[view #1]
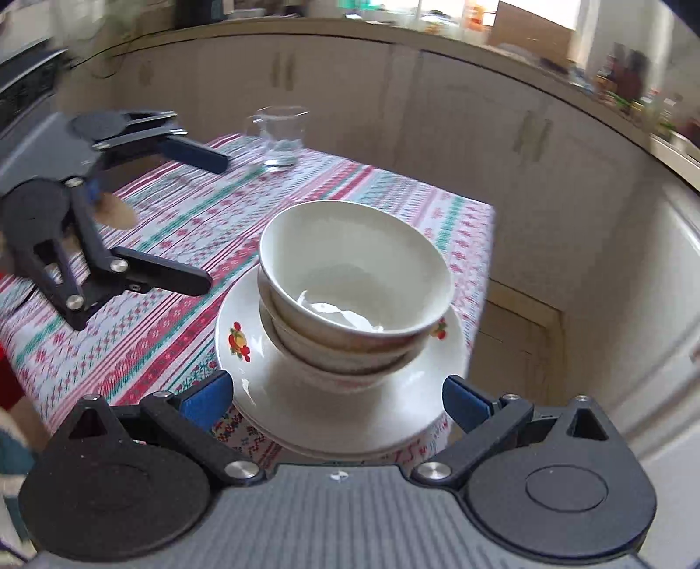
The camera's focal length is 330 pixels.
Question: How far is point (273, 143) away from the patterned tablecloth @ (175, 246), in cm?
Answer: 24.5

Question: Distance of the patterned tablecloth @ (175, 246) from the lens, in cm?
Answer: 34.8

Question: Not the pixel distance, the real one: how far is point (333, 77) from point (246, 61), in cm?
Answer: 36.7

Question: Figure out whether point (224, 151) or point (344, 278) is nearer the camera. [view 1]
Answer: point (344, 278)

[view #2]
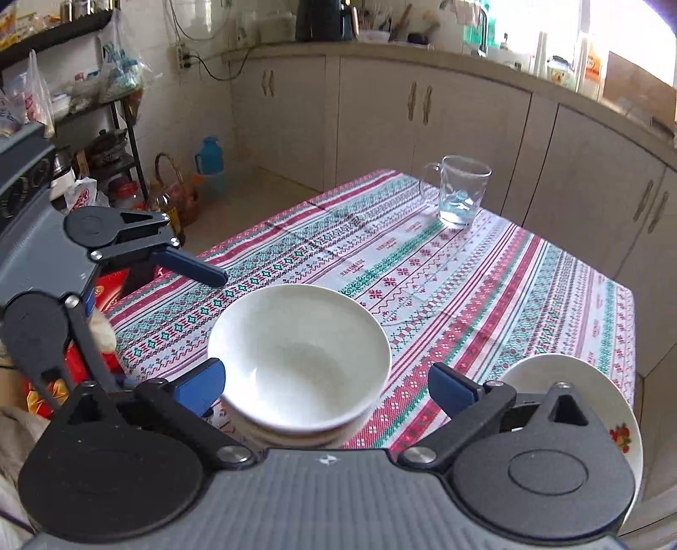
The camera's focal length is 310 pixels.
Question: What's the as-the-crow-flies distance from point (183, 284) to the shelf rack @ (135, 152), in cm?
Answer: 115.7

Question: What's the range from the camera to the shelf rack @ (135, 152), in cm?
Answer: 109.1

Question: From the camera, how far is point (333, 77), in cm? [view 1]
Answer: 87.1

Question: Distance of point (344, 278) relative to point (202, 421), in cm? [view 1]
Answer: 14.2

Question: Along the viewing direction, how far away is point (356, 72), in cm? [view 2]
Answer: 99.1

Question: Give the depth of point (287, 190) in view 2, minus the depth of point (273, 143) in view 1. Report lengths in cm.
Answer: 116.6

